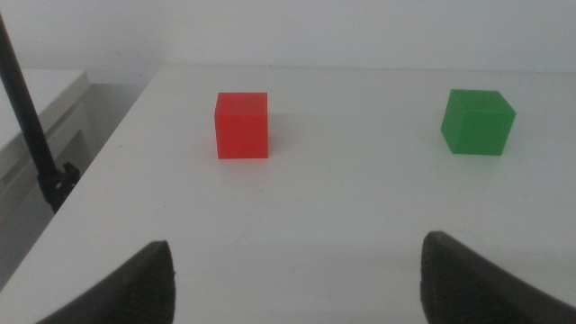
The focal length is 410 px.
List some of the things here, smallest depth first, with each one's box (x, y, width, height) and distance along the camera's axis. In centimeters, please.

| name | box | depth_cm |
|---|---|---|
| red cube | [214, 93, 54, 65] | 38.6 |
| green cube | [441, 89, 75, 67] | 39.8 |

